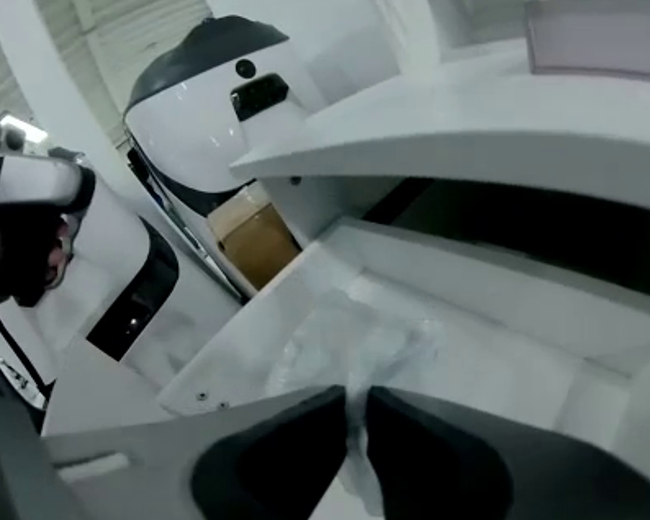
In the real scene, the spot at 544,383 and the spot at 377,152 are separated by 215 millimetres, point to point.
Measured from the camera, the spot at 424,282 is 246 millimetres away.
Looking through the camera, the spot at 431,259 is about 210 millimetres away.
